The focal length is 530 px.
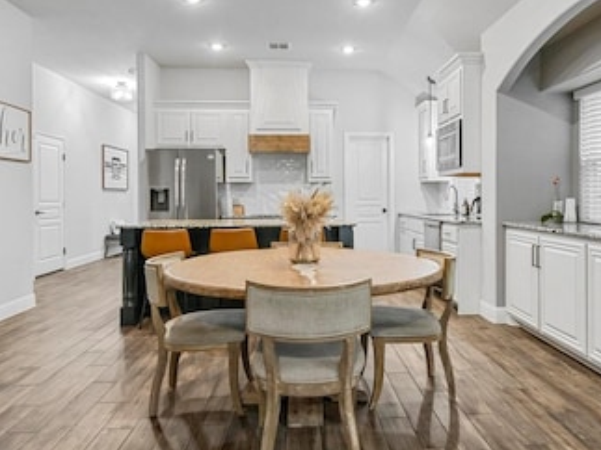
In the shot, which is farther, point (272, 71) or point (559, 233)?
point (272, 71)

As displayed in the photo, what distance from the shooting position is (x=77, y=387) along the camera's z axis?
3184 millimetres

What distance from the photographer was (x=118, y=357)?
3746mm

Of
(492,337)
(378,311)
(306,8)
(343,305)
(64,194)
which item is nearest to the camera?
(343,305)

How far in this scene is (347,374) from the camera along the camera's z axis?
2092 mm

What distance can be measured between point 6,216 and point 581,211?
500 cm

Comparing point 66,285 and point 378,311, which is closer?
point 378,311

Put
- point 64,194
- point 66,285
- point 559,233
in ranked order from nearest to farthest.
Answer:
1. point 559,233
2. point 66,285
3. point 64,194

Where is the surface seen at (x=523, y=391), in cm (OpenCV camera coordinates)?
(127, 94, 298)

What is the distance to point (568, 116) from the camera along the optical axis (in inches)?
176

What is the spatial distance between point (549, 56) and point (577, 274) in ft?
6.74

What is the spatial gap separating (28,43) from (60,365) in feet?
10.8

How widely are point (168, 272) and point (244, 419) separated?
0.82 metres

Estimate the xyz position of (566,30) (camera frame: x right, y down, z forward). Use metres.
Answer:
(2.12, -1.55, 4.01)

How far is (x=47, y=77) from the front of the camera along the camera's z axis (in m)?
7.52

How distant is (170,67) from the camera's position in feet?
23.6

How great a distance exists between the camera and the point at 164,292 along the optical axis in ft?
8.98

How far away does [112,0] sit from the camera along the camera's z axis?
4774 millimetres

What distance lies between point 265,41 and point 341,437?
4740 mm

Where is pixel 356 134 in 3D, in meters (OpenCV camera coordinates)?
(0.81, -1.31, 7.46)

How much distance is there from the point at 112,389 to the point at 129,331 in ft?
4.37

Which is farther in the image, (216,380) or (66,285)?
(66,285)

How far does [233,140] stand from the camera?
696 centimetres
